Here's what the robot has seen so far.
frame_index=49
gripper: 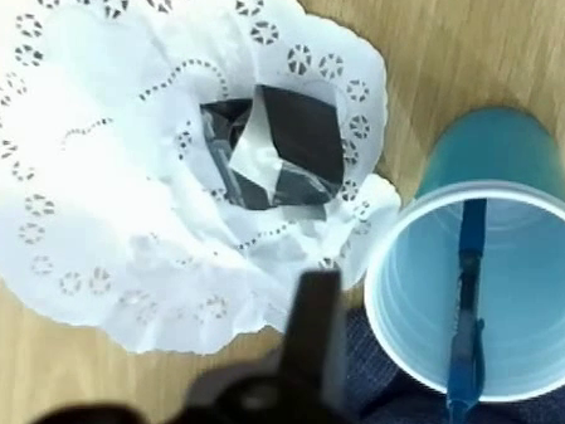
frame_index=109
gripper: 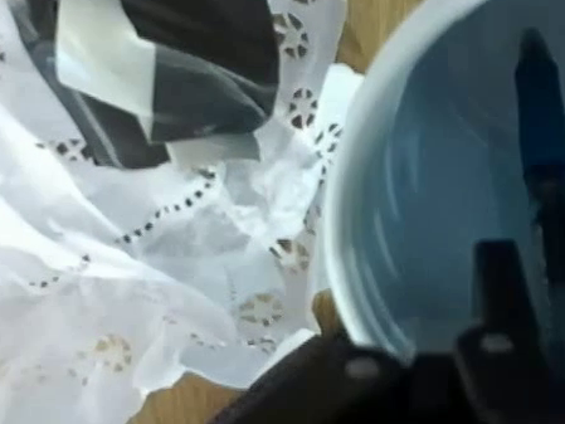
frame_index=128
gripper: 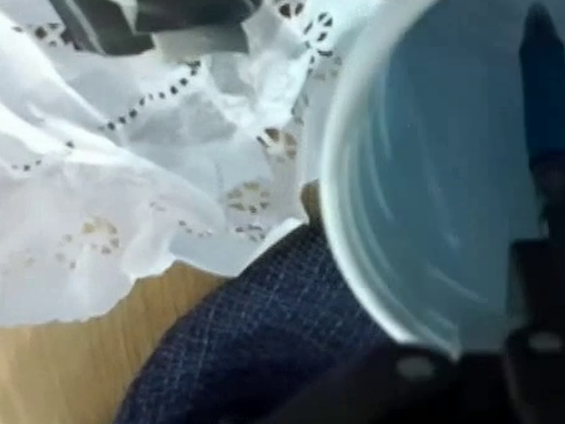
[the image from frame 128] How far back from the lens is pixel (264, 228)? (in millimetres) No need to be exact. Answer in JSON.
{"result_mm": 275}
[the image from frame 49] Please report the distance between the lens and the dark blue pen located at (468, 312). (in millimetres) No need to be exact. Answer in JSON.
{"result_mm": 400}
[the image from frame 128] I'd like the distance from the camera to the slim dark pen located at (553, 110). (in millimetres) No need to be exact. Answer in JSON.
{"result_mm": 182}
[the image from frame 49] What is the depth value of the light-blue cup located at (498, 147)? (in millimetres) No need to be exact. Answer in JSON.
{"result_mm": 384}
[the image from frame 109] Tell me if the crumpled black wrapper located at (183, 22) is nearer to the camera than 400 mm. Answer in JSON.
{"result": true}
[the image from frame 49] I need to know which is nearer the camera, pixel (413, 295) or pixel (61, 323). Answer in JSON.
{"result": "pixel (413, 295)"}
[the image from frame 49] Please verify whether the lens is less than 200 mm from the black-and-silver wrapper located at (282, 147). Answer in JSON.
{"result": false}
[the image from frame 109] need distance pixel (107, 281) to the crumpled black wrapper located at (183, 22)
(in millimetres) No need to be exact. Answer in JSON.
{"result_mm": 95}
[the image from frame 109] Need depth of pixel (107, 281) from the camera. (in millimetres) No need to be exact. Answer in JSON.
{"result_mm": 286}
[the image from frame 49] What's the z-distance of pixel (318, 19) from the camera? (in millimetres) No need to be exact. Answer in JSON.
{"result_mm": 436}
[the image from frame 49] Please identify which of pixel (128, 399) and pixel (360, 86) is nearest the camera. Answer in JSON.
{"result": "pixel (360, 86)"}
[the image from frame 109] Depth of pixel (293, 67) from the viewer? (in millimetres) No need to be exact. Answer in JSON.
{"result_mm": 245}
